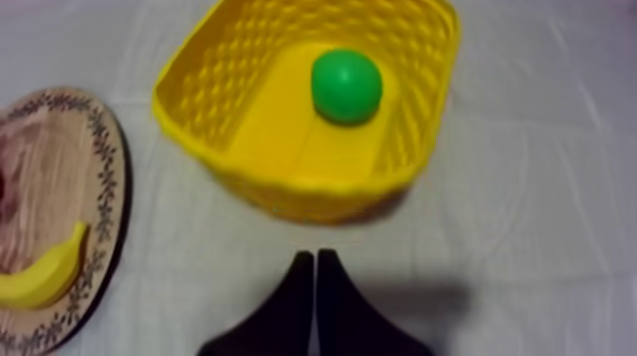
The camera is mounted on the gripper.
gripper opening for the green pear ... 0.059 m
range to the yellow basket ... 0.186 m
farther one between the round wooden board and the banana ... The round wooden board
